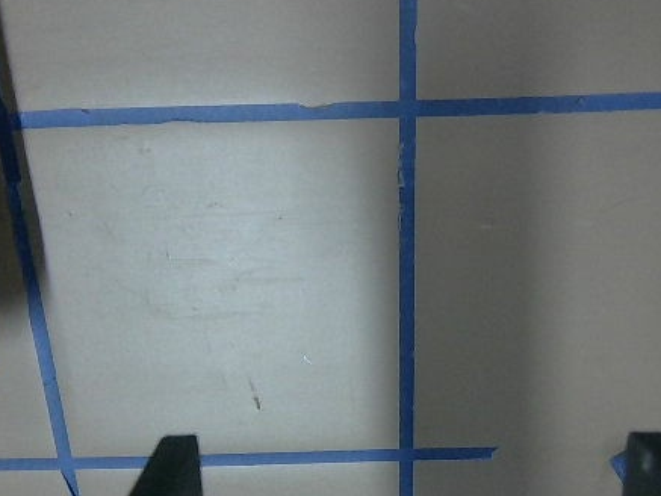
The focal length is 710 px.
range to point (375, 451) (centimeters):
49
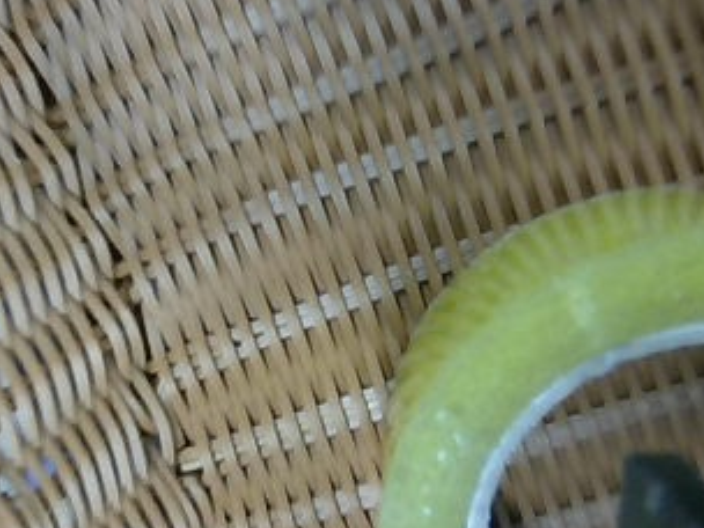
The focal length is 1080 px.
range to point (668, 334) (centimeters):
18
